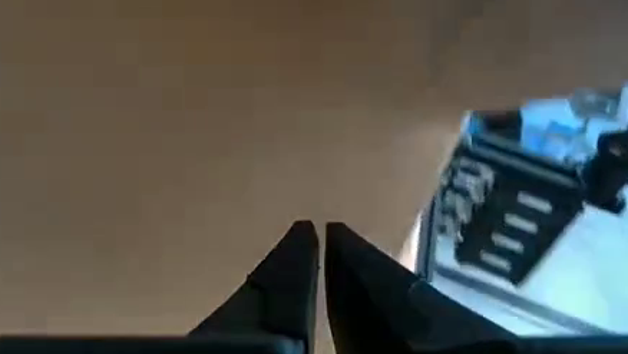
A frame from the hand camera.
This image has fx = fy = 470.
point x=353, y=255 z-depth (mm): 86
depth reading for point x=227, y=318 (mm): 63
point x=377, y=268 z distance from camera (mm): 80
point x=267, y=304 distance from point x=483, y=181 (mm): 704
